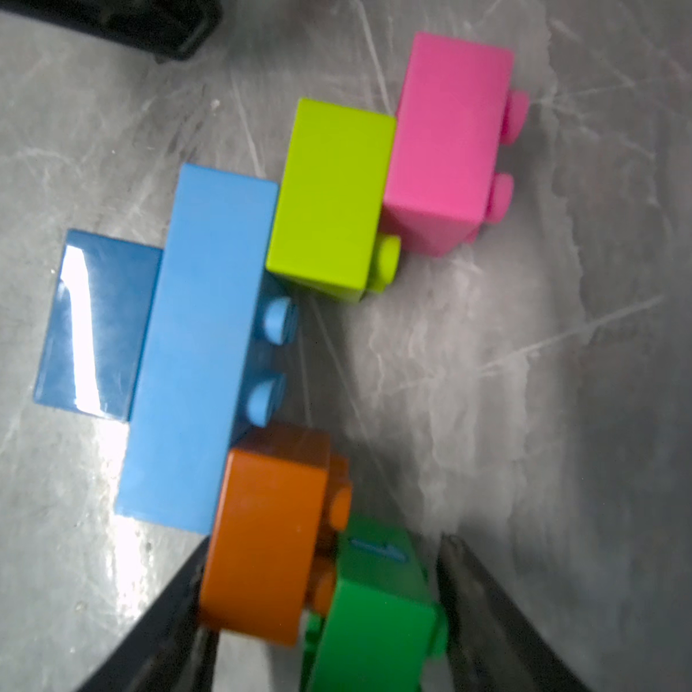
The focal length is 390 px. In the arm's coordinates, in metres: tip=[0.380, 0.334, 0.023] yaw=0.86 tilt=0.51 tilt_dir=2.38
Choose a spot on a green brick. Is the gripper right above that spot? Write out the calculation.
Green brick: at (330, 251)
Going straight down, the gripper lands at: (322, 557)
Offset right in the image ~ 0.001 m
Offset up in the image ~ 0.065 m
Image right, in the arm's axes = (cos(yaw), sin(yaw)) = (cos(0.86), sin(0.86)) = (0.652, 0.758)
Image up, in the arm's axes = (-sin(yaw), cos(yaw)) = (-0.758, 0.652)
Move = offset right * image right + offset up * image up = 0.001 * (0.652, 0.758) + 0.065 * (-0.758, 0.652) = (-0.049, 0.043) m
Goal = tip + move = (0.380, 0.334) + (-0.049, 0.043) = (0.331, 0.377) m
Length of the move = sqrt((-0.049)**2 + 0.043**2) = 0.065 m
Lined up (within 0.02 m)? 0.065 >= 0.02, so no
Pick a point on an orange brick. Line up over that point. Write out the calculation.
Orange brick: at (285, 500)
Going straight down, the gripper lands at: (322, 557)
Offset right in the image ~ -0.008 m
Offset up in the image ~ 0.023 m
Image right, in the arm's axes = (cos(yaw), sin(yaw)) = (cos(0.86), sin(0.86)) = (0.652, 0.758)
Image up, in the arm's axes = (-sin(yaw), cos(yaw)) = (-0.758, 0.652)
Move = offset right * image right + offset up * image up = -0.008 * (0.652, 0.758) + 0.023 * (-0.758, 0.652) = (-0.023, 0.009) m
Goal = tip + move = (0.380, 0.334) + (-0.023, 0.009) = (0.357, 0.343) m
Length of the move = sqrt((-0.023)**2 + 0.009**2) = 0.025 m
Already lined up (within 0.02 m)? 0.025 >= 0.02, so no
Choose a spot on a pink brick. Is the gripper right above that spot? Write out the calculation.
Pink brick: at (461, 111)
Going straight down, the gripper lands at: (322, 557)
Offset right in the image ~ 0.024 m
Offset up in the image ~ 0.090 m
Image right, in the arm's axes = (cos(yaw), sin(yaw)) = (cos(0.86), sin(0.86)) = (0.652, 0.758)
Image up, in the arm's axes = (-sin(yaw), cos(yaw)) = (-0.758, 0.652)
Move = offset right * image right + offset up * image up = 0.024 * (0.652, 0.758) + 0.090 * (-0.758, 0.652) = (-0.053, 0.077) m
Goal = tip + move = (0.380, 0.334) + (-0.053, 0.077) = (0.327, 0.411) m
Length of the move = sqrt((-0.053)**2 + 0.077**2) = 0.093 m
Lined up (within 0.02 m)? 0.093 >= 0.02, so no
